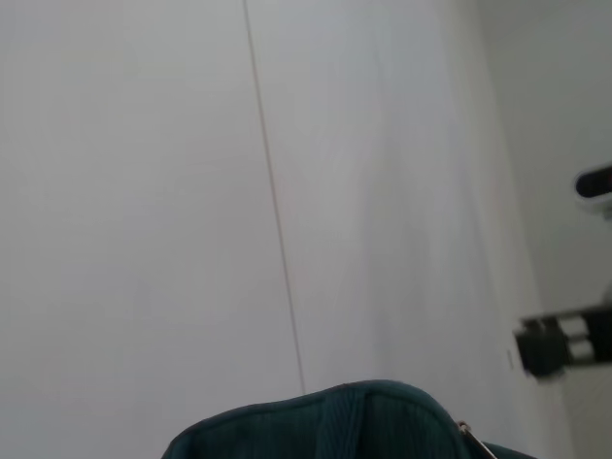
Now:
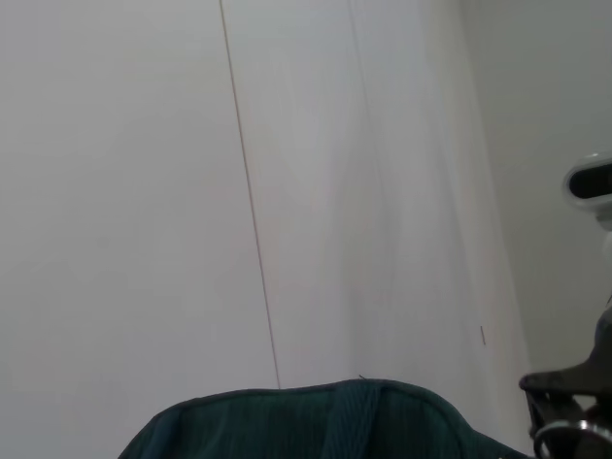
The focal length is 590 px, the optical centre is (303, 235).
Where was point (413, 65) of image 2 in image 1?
[435, 94]
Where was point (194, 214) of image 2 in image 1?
[227, 247]
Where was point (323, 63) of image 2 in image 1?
[348, 97]
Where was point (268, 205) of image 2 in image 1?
[297, 235]
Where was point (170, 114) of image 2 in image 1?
[204, 152]
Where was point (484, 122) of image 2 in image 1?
[507, 147]
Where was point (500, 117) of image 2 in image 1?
[524, 142]
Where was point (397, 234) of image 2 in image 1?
[423, 260]
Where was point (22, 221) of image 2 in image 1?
[71, 258]
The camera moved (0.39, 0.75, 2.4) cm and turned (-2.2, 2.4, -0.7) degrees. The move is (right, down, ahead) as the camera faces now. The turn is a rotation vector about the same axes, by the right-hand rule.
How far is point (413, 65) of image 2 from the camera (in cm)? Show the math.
Match in image 1: (435, 94)
Lens distortion: small
With the camera's turn undone = (435, 94) rotated by (2.2, -2.4, 0.7) degrees = (412, 73)
Shift in y = 73 - 65 = 8 px, too small to triangulate
Depth ≈ 122.6 cm
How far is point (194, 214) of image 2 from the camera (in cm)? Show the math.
Match in image 1: (227, 247)
Lens distortion: small
With the camera's turn undone = (227, 247) rotated by (2.2, -2.4, 0.7) degrees = (202, 223)
Shift in y = 223 - 214 = 9 px, too small to triangulate
Depth ≈ 60.3 cm
